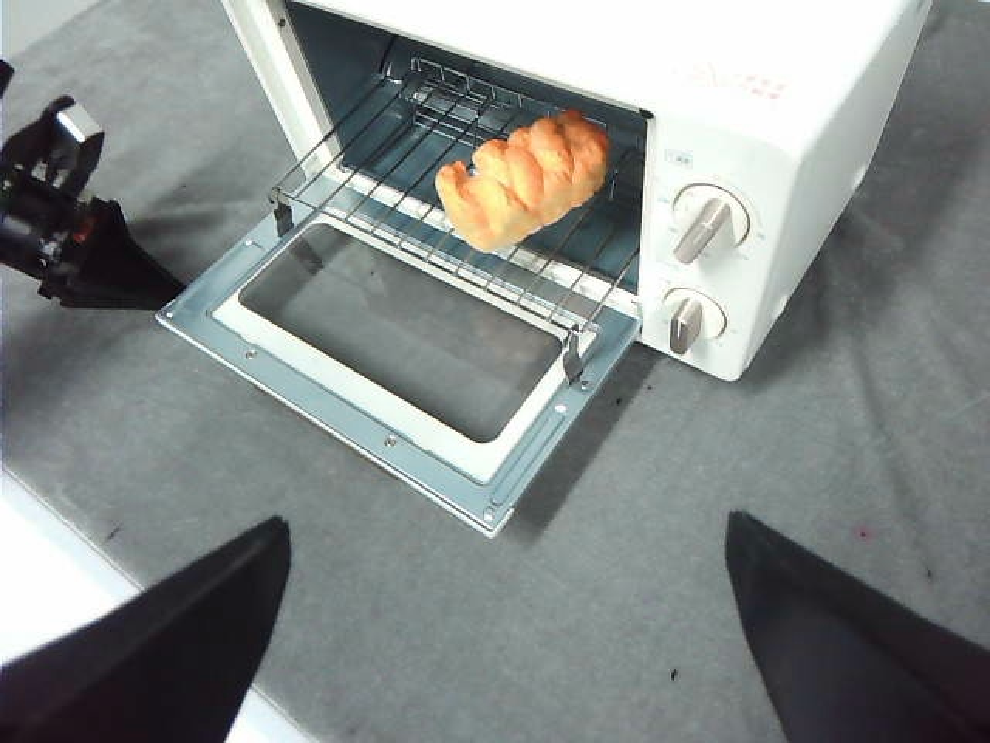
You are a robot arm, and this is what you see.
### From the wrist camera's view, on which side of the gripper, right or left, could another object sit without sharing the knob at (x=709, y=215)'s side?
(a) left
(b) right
(a) left

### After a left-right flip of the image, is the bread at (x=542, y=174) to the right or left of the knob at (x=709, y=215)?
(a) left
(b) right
(b) right

